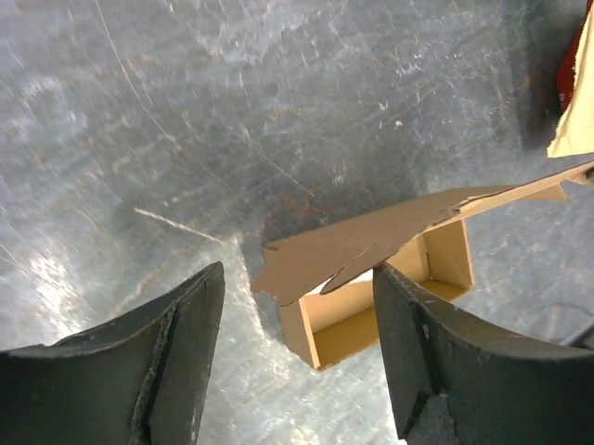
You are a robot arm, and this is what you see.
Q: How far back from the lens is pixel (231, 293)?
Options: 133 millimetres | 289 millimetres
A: 289 millimetres
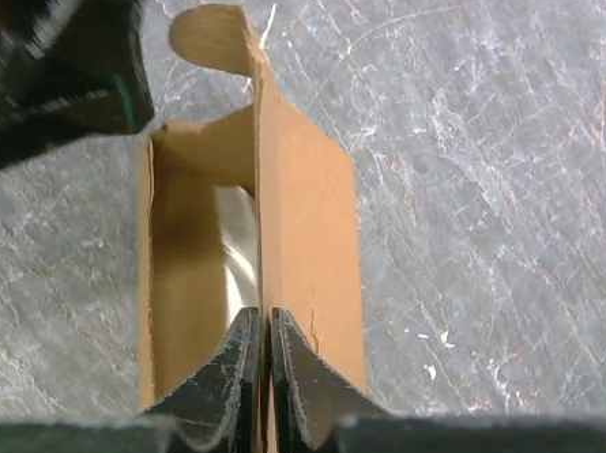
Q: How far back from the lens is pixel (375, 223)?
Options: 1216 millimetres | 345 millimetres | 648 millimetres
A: 345 millimetres
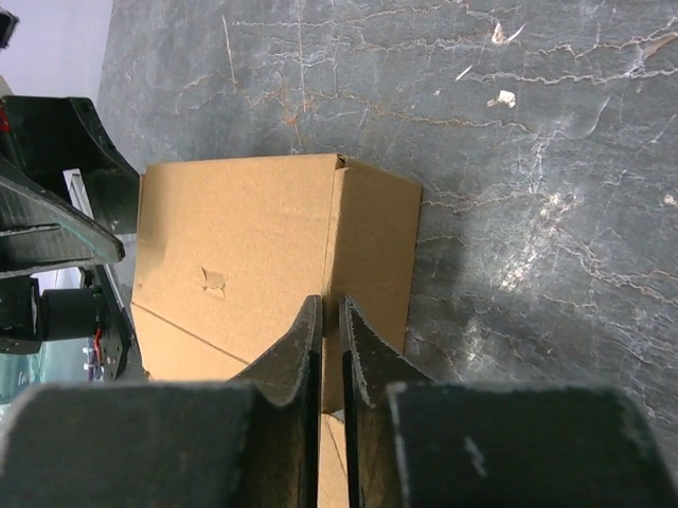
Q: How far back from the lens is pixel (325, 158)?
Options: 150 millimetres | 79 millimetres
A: 150 millimetres
